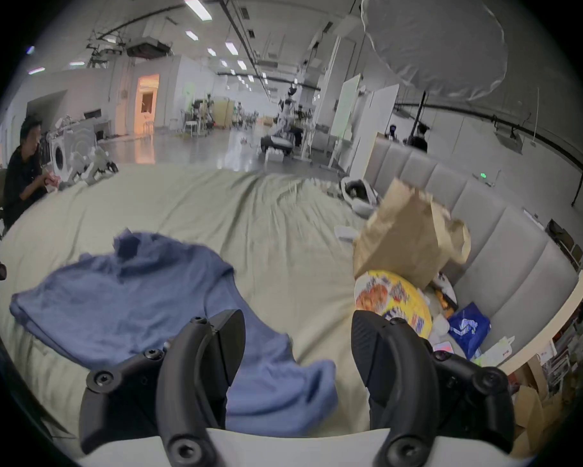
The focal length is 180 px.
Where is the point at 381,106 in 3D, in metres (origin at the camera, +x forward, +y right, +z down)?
(2.134, 1.360, -1.947)

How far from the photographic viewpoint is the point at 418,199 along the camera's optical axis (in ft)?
0.905

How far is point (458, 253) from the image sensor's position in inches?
8.18

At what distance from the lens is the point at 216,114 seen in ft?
17.486

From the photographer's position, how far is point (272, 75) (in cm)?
495.5

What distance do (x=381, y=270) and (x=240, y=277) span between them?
0.310 m

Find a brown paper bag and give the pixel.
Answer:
(408, 237)

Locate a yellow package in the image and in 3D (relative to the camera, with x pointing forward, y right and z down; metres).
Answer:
[388,300], at (0.312, 0.191, 0.132)

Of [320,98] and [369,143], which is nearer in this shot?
[369,143]

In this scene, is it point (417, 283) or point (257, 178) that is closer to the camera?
point (417, 283)

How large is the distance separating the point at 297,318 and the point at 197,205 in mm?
463

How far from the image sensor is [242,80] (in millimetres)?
4813

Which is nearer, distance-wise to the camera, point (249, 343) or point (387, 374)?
point (387, 374)

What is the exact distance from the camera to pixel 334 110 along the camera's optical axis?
458.4 cm

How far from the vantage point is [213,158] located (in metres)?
2.987

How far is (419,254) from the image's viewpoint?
33.7 cm

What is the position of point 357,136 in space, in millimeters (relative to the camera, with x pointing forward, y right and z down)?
(3057, 1254, -1883)

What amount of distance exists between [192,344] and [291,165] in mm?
3465

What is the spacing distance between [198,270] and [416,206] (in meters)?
0.436
